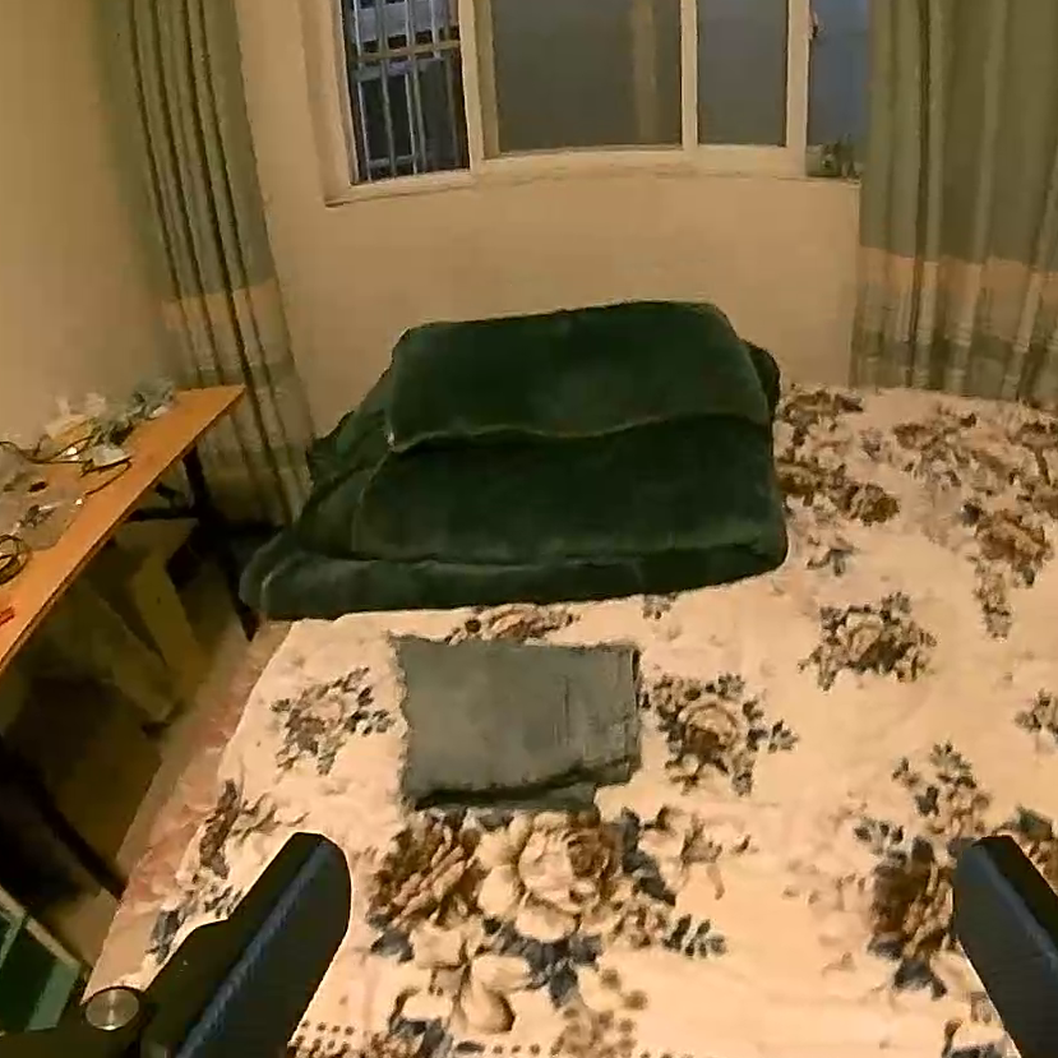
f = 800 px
The actual length of the dark green quilt at (x=509, y=460) is close to 0.88 m.
The range from the camera to the dark green quilt at (x=509, y=460) is 1.38 m.
